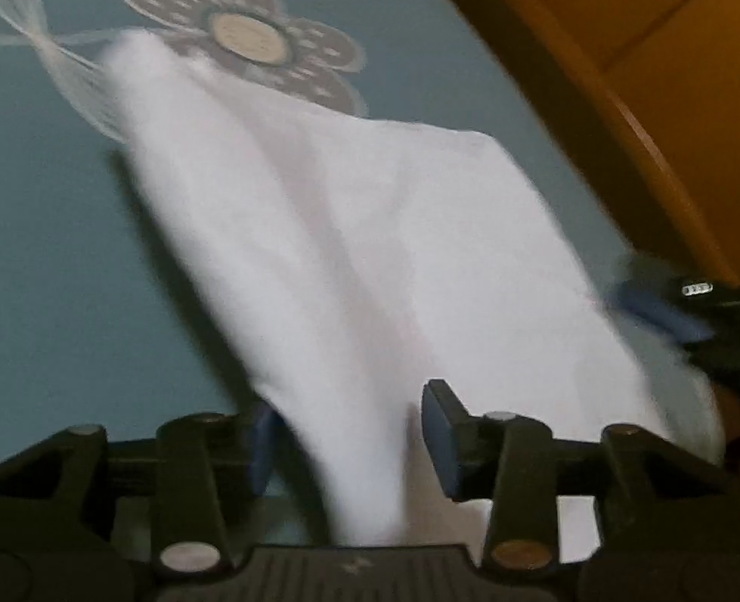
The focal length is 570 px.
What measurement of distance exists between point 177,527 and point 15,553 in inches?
0.90

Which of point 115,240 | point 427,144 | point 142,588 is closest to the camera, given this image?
point 142,588

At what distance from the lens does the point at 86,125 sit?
0.635ft

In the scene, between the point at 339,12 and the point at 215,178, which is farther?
the point at 339,12

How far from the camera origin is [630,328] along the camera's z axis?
38.7 cm

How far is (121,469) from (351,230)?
0.13m

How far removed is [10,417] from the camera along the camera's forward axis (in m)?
0.13

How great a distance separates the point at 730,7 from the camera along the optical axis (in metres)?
0.38

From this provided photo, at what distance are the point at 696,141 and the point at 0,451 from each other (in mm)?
528

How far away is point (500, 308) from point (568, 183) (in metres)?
0.28

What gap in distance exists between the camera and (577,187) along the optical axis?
46.8 cm

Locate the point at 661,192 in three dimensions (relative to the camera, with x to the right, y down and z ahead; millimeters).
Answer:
(257, -92, 446)

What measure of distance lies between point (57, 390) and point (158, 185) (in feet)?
0.22

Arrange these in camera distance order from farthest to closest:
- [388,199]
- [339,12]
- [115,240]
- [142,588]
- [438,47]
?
[438,47], [339,12], [388,199], [115,240], [142,588]

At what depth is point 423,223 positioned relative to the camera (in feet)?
0.76

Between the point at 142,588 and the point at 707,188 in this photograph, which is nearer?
the point at 142,588

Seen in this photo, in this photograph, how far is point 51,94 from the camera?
0.19 m

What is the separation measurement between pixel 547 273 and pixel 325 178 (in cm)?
11.7

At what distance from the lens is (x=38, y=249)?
0.16 m

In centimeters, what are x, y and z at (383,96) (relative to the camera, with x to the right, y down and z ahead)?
(0.9, -12.7, 33.6)

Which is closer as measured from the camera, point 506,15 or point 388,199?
point 388,199

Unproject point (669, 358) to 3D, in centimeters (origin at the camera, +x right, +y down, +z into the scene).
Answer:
(24.6, 5.0, 41.9)

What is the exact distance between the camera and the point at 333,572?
0.06 m
